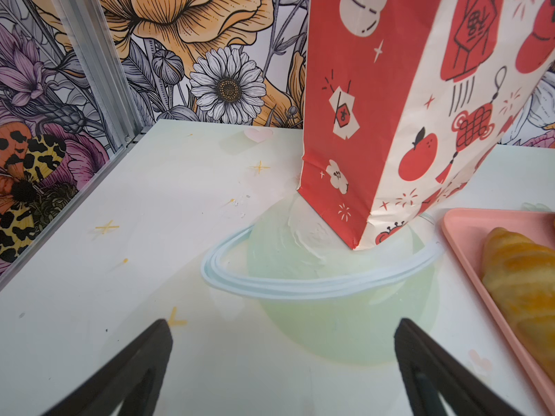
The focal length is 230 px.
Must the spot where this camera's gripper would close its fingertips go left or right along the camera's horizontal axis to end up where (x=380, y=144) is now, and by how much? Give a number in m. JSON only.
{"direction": "right", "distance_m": 0.070}

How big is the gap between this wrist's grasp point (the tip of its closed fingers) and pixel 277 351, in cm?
9.8

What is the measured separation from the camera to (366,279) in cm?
22.2

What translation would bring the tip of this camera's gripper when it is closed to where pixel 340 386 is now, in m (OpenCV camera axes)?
(0.041, 0.069, 0.069)

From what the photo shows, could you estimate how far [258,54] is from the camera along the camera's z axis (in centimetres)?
35.8

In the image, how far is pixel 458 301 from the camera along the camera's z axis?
0.209 metres

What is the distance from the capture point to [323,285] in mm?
217

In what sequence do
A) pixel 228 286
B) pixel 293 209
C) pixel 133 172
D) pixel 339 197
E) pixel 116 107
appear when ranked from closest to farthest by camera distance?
pixel 228 286
pixel 339 197
pixel 293 209
pixel 133 172
pixel 116 107

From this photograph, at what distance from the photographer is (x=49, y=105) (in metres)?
0.309

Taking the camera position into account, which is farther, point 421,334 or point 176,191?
point 176,191

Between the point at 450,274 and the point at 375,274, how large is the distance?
7.6cm

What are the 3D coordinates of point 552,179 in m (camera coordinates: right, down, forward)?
(0.425, -0.041, 0.344)

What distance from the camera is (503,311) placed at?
0.191m

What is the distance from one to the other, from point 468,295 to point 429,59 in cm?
20.0

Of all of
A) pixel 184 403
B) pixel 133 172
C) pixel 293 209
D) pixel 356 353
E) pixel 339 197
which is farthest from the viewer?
pixel 133 172

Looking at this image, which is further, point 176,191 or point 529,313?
point 176,191

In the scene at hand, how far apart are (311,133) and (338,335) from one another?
6.87 inches

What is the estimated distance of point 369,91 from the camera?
6.16 inches

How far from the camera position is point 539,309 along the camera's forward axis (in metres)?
0.173

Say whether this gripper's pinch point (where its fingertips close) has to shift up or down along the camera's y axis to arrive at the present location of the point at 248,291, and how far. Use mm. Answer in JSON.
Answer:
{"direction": "down", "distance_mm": 21}

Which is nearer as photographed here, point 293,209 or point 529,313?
point 529,313

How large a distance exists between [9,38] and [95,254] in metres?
0.246

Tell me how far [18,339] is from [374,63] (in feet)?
1.016

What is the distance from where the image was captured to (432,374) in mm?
73

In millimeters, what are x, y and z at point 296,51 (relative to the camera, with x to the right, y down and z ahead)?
(29, -224, 350)

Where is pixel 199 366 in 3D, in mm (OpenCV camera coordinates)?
(-55, 105, 171)

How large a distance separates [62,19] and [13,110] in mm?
135
